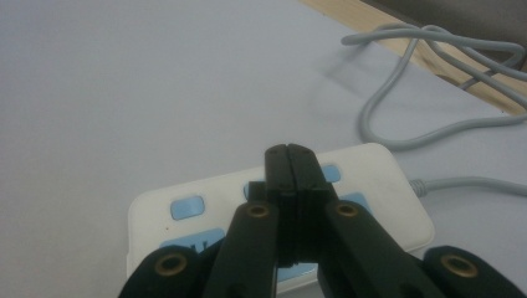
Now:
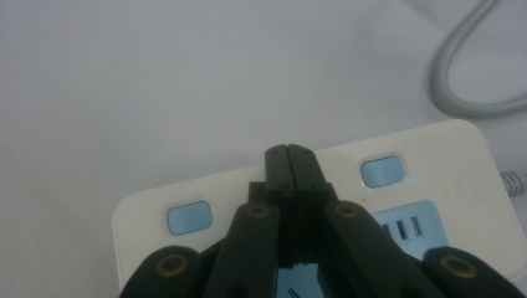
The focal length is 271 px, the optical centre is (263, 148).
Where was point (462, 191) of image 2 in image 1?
[382, 186]
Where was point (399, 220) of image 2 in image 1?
hidden
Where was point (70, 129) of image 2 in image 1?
[94, 162]
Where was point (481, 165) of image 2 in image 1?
[392, 169]
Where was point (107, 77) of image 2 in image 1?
[128, 127]
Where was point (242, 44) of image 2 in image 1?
[228, 106]
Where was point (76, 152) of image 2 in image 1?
[97, 178]
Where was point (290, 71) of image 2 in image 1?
[261, 122]
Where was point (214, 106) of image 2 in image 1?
[207, 145]
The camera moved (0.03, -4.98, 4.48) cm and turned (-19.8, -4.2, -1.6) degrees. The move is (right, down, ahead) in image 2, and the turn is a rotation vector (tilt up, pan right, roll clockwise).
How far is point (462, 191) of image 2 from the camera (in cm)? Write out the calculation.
Same point in image 1: (382, 186)
Lens distortion: small
Corrected for the turn = (382, 186) rotated by (19.8, 4.2, 1.6) degrees = (408, 95)
Shift in y = 95 - 191 = -96 px
Pixels from centre = 95 - 148 = -53 px
Depth = (focal length · move down - pixels from centre · move ahead) / shift = (271 · (-4.98) - (-53) · 4.48) / (-96) = (-1349.58 - (-237.44)) / (-96) = -1112.14 / (-96) = 11.6 cm
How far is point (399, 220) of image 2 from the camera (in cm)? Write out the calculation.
Same point in image 1: hidden, so can't triangulate
Depth ≈ 11.2 cm
